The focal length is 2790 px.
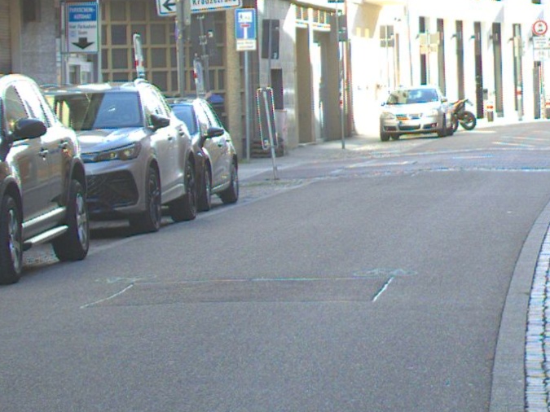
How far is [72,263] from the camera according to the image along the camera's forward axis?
24.2m

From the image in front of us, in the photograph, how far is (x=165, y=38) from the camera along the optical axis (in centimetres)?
4970

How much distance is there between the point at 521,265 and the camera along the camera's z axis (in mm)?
21868

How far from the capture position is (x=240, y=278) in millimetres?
21201

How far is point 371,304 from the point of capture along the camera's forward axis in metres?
18.4

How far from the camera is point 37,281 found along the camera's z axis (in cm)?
2201

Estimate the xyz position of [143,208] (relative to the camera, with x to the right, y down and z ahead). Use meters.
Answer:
(-1.38, 0.03, 29.31)

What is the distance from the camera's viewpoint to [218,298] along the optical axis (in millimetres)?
19325

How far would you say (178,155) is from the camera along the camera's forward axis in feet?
97.4

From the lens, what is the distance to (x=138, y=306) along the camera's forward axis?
1873cm
